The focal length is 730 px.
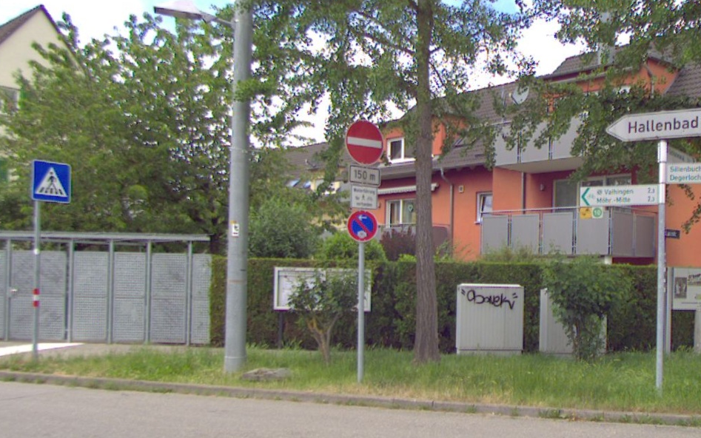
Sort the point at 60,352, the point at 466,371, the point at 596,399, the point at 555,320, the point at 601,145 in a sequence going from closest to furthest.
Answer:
the point at 596,399 → the point at 466,371 → the point at 601,145 → the point at 555,320 → the point at 60,352

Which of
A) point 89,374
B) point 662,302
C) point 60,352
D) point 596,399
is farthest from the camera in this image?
point 662,302

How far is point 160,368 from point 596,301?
6635 mm

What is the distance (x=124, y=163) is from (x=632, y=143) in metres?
14.1

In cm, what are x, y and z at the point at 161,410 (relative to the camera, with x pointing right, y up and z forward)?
(-215, -213, 872)

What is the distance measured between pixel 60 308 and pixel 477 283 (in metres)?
8.99

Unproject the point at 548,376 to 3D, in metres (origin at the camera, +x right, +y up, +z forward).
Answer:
(2.57, -1.96, 9.19)

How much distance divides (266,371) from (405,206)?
22.1 metres

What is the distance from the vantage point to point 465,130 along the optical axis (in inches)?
506

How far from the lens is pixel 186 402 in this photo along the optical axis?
9.26 m

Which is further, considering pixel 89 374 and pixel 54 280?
pixel 54 280

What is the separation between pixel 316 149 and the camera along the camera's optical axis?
1105cm

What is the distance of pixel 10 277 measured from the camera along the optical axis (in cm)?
1647

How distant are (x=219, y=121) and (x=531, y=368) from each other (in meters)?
15.6

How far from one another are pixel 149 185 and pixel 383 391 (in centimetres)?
1423

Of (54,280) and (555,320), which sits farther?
(54,280)

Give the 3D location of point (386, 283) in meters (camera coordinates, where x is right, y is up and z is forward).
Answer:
(0.78, -1.31, 15.51)

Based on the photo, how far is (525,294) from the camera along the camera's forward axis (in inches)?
597

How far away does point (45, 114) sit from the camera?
808 inches

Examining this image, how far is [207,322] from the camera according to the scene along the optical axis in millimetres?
15647

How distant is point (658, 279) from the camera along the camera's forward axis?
15526 millimetres

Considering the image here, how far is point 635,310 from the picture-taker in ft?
50.3
